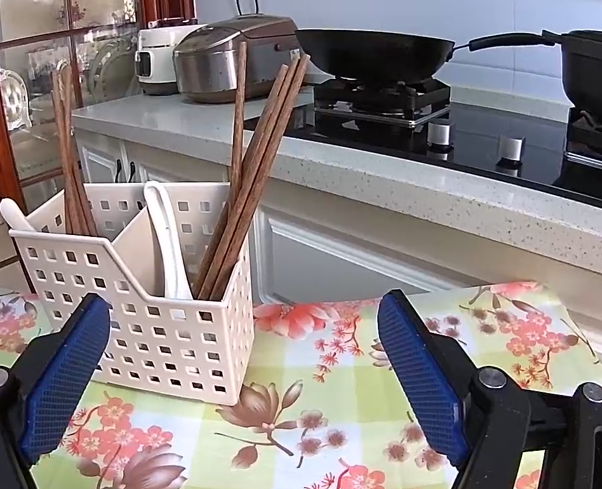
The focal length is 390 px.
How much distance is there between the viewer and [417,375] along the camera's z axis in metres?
0.09

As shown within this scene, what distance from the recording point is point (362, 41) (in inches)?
21.61

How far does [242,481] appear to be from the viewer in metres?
0.22

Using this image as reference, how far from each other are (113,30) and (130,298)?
4.640 ft

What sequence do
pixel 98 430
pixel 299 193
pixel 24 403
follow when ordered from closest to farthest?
1. pixel 24 403
2. pixel 98 430
3. pixel 299 193

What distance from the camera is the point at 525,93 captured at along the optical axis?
75.5 centimetres

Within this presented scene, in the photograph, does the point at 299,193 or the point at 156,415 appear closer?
the point at 156,415

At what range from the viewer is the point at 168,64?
1.04m

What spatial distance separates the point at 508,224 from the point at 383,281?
0.20 m

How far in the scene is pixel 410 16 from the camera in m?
0.84

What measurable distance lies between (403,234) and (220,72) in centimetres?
60.7

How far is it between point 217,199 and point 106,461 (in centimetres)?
20.5

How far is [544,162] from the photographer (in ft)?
1.46

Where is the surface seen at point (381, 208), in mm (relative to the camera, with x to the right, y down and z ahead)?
(98, -42, 469)

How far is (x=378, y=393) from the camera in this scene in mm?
284

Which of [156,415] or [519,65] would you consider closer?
[156,415]

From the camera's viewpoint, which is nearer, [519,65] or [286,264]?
[286,264]

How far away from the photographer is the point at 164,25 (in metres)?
1.05

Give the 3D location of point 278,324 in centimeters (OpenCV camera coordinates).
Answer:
(-1.9, 7.3, 35.6)

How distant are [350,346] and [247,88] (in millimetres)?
732

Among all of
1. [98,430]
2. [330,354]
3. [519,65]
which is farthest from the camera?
[519,65]

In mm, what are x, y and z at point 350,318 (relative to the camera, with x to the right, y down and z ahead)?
(47, 69, 360)

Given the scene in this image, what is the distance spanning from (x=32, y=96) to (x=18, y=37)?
0.721ft
